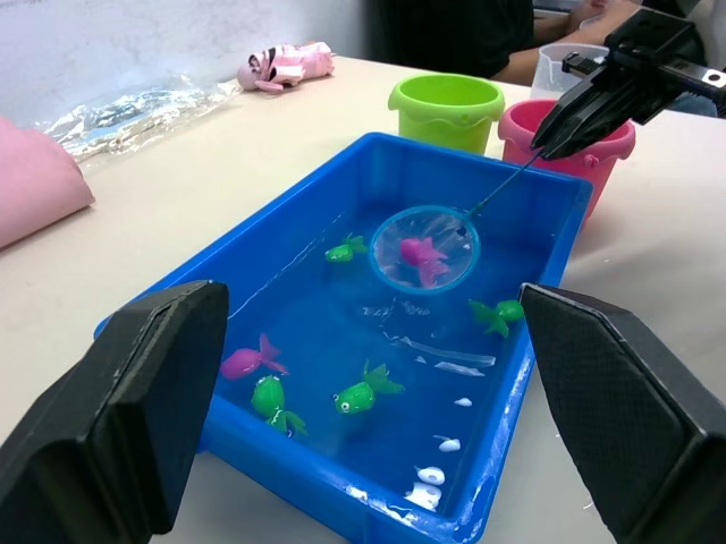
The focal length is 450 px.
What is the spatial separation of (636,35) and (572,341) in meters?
0.277

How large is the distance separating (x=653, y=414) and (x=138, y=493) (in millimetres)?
73

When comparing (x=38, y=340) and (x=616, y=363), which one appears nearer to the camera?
(x=616, y=363)

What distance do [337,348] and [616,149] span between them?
261 mm

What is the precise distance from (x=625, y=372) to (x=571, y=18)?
3.929 ft

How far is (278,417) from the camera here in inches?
9.75

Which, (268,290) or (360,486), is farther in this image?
(268,290)

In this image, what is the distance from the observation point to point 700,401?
5.9 centimetres

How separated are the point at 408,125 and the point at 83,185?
1.164 feet

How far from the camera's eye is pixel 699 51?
0.841ft

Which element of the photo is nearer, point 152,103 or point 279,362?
point 279,362

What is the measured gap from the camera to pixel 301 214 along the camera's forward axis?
1.125 feet

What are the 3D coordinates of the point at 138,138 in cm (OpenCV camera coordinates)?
(-31.0, -18.7, 62.7)

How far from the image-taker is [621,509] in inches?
2.69

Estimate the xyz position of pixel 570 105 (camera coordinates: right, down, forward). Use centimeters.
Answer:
(14.2, -11.1, 29.8)

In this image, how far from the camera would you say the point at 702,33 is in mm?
258

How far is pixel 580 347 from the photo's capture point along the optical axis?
7.7 centimetres

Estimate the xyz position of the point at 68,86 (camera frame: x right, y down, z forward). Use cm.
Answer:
(-40.5, -25.8, 61.8)

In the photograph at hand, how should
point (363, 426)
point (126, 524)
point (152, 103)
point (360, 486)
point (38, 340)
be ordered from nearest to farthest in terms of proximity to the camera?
point (126, 524) < point (360, 486) < point (363, 426) < point (38, 340) < point (152, 103)

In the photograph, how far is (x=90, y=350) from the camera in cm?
6.5

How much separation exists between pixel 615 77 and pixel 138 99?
67.0 cm

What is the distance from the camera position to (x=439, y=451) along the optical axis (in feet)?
0.770

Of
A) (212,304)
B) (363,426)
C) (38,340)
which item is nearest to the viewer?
(212,304)
